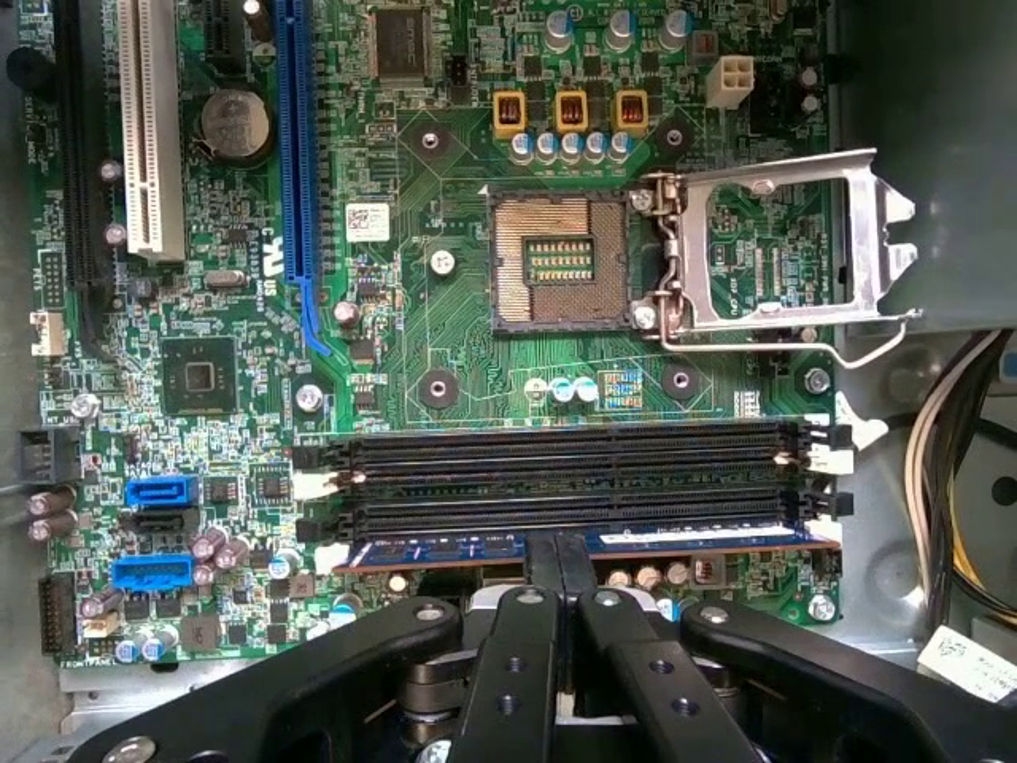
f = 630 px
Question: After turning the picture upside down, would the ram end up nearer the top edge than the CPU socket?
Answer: yes

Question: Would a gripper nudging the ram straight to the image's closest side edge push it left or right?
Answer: right

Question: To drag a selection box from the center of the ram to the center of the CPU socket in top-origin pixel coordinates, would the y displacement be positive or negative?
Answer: negative

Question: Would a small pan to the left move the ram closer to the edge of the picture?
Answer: yes

